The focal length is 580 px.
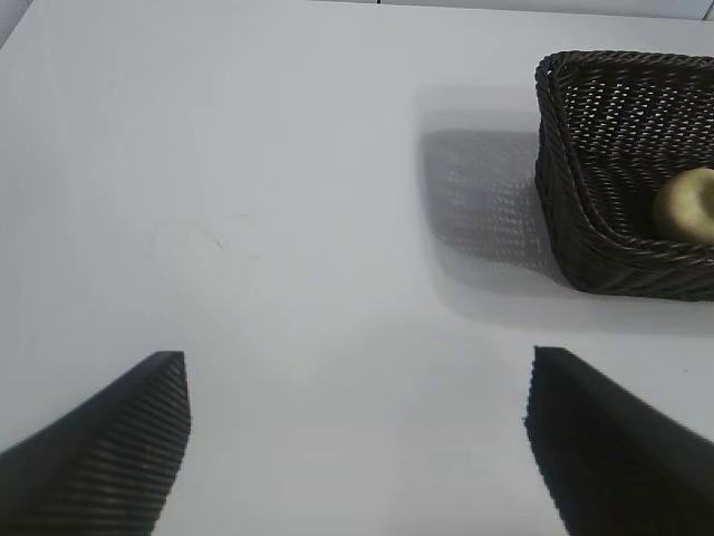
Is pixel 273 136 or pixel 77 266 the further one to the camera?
pixel 273 136

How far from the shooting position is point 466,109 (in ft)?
1.839

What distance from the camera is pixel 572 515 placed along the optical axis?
106mm

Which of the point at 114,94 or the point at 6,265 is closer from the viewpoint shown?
the point at 6,265

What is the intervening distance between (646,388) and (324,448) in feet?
0.720

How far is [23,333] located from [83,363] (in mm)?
48

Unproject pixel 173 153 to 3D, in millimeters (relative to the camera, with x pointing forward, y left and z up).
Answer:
(493, 162, 86)

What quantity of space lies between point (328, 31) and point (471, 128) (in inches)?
7.95

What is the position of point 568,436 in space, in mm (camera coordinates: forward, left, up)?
(106, -37, -33)

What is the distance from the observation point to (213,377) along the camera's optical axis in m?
0.371

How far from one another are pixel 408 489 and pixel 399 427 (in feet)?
0.122

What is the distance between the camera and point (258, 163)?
494 mm

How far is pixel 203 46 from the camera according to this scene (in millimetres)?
591

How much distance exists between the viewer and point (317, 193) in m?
0.477

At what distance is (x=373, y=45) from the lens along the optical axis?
61.6 cm

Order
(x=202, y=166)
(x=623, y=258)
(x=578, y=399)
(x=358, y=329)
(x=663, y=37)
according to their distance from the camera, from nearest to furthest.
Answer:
(x=578, y=399), (x=623, y=258), (x=358, y=329), (x=202, y=166), (x=663, y=37)

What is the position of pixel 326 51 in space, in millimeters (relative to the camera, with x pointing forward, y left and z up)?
(602, 39, 210)

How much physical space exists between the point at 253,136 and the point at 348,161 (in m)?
0.088

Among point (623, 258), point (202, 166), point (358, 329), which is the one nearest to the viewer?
point (623, 258)

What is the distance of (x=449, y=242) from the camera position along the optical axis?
45.5 cm

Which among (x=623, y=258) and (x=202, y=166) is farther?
(x=202, y=166)

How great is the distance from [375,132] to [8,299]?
0.320 meters

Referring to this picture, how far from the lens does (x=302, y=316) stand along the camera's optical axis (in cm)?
40.4
